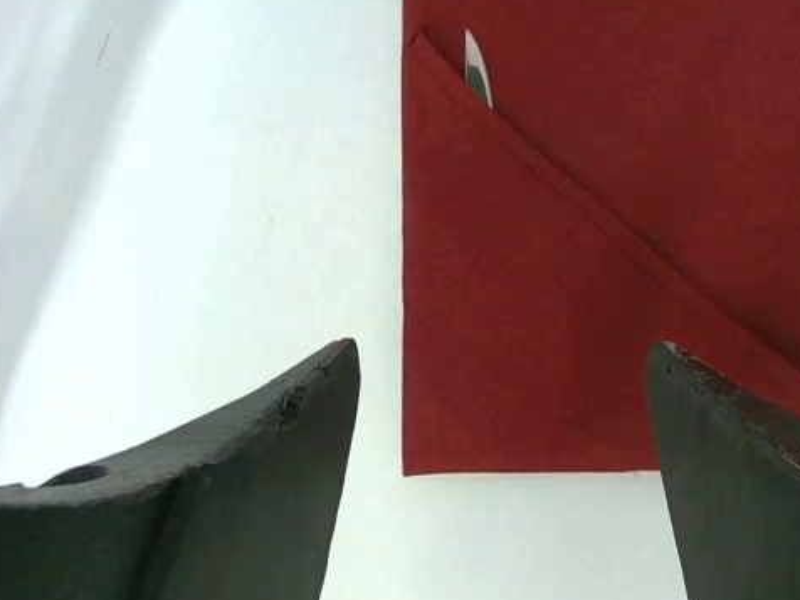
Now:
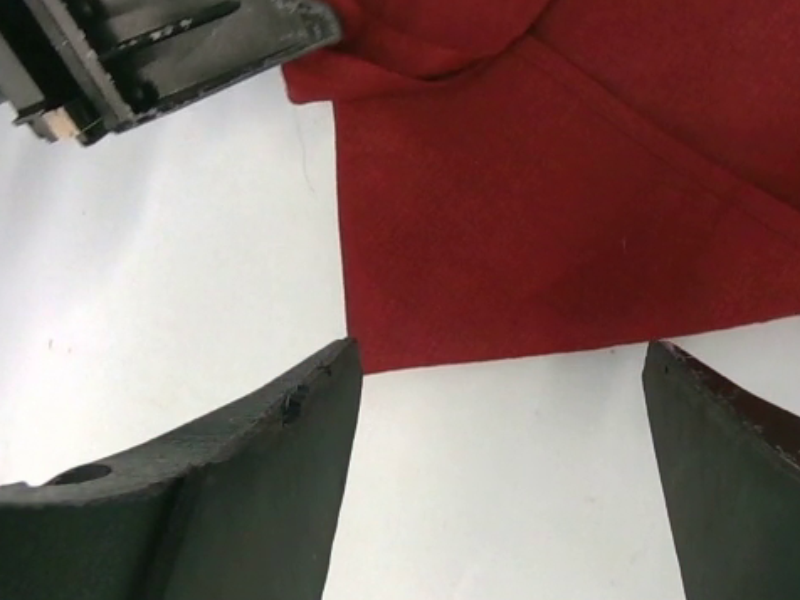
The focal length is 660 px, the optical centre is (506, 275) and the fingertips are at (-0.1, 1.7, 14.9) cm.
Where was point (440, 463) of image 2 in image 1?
[475, 563]
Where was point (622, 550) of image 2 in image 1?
out of view
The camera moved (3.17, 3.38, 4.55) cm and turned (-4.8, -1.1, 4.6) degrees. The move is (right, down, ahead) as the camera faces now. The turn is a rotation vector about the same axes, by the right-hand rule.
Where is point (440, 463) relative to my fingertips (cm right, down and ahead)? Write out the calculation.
Same point in image 1: (475, 563)
Lens distortion: small
Without the rotation = (475, 563) rotated by (4.8, 1.1, -4.6) degrees = (509, 500)
Parallax in x = 509 - 440 = 69 px
Pixels from centre = 509 - 506 = 3 px
Depth = (focal length · move right - pixels from centre · move ahead) / parallax = (660 · 3.17 - 3 · 4.55) / 69 = (2092.2 - 13.65) / 69 = 2078.55 / 69 = 30.1 cm
Right of the camera = (x - centre x) · depth / focal length = (440 - 506) · 30.1 / 660 = -3.0 cm
Down from the camera = (y - centre y) · depth / focal length = (463 - 275) · 30.1 / 660 = 8.6 cm
From the fingertips = (right, down, depth) - fingertips = (-3.0, 8.6, 30.1) - (-0.1, 1.7, 14.9) = (-2.9, 6.9, 15.2) cm
Between the fingers? no
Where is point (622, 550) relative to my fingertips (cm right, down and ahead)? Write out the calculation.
Same point in image 1: out of view, so can't triangulate
Depth by eye ≈ 28.4 cm
Right of the camera ≈ 5.0 cm
Down from the camera ≈ 12.0 cm
From the fingertips = (right, down, depth) - fingertips = (5.0, 12.0, 28.4) - (-0.1, 1.7, 14.9) = (5.1, 10.3, 13.5) cm
Between the fingers? no
